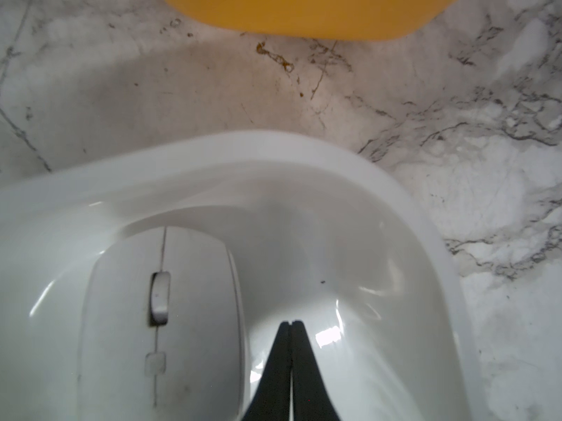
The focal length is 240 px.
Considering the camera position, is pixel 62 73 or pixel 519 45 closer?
pixel 62 73

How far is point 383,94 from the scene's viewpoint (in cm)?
11.3

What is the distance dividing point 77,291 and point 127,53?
0.094m

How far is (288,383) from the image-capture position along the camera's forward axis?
0.068 m

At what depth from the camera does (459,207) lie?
12.2 centimetres

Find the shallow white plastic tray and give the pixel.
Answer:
(348, 156)

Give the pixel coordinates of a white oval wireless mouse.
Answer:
(162,320)

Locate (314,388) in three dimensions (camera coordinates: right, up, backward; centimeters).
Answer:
(0.9, -4.4, -6.4)

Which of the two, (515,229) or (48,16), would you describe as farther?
(515,229)

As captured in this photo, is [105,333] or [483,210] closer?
[105,333]

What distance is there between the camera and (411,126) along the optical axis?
11.6cm

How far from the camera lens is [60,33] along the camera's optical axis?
9.8 cm

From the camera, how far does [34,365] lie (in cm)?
10.0

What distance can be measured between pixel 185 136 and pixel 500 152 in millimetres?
164

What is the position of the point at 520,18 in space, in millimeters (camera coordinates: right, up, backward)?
(131, 98, -119)

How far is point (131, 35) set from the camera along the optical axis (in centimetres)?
10.1

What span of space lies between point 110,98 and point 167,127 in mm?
24

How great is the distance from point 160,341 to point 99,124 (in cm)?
8.4

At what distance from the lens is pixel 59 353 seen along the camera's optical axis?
0.331 ft
